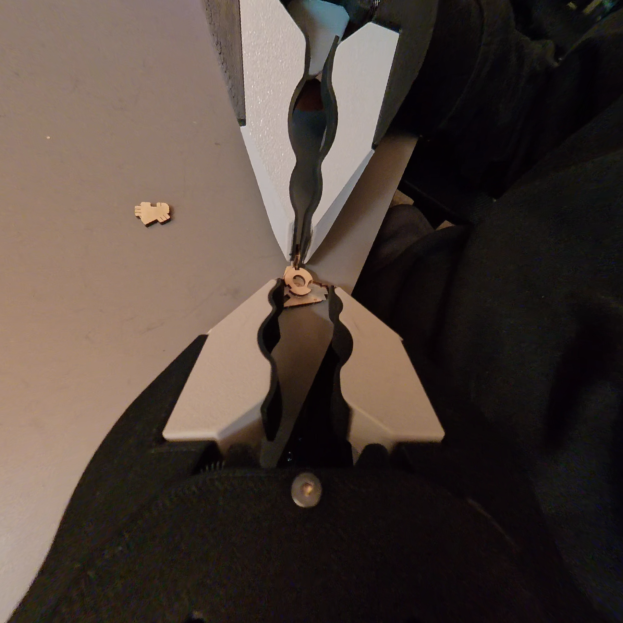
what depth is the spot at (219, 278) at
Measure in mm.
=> The distance between the lens and the spot at (219, 278) is 148mm.
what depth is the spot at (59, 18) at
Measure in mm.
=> The distance between the lens and the spot at (59, 18) is 167mm.
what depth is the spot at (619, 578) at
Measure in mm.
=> The distance between the lens and the spot at (619, 578) is 97mm.
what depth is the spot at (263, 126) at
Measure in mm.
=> The distance between the lens and the spot at (263, 126) is 112mm.
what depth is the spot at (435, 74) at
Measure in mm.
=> The distance between the lens and the spot at (435, 74) is 204mm.
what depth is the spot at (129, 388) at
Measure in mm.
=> The distance between the lens and the spot at (129, 388) is 118mm.
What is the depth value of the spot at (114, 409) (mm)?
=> The spot at (114, 409) has a depth from the camera of 114mm.
